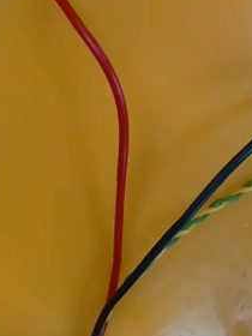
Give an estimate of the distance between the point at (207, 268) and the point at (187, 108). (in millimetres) 40 mm
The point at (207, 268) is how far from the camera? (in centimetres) The point at (207, 268) sits about 11.8 cm away.
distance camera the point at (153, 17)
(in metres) 0.099 m, roughly.
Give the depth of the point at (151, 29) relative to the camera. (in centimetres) Around 9.9 cm.
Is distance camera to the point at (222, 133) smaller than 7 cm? no
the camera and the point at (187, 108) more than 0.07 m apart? yes
